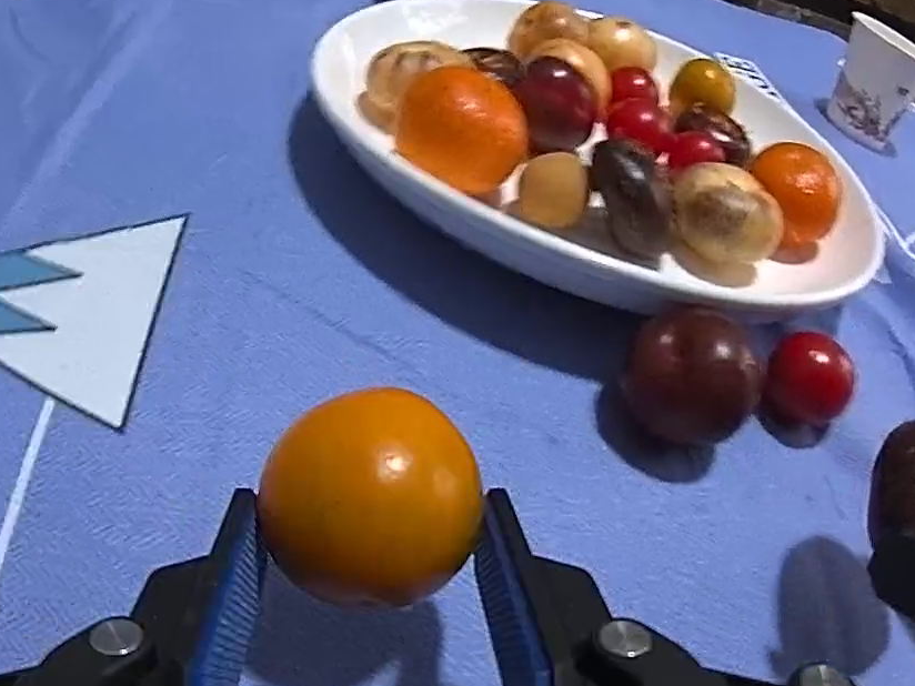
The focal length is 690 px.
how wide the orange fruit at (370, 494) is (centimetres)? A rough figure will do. About 4 centimetres.
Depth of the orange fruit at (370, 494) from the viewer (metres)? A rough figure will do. About 0.10 metres.
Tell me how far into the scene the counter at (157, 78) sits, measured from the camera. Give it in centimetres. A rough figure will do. About 31 centimetres.
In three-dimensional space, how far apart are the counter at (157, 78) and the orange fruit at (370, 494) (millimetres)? About 276 millimetres.
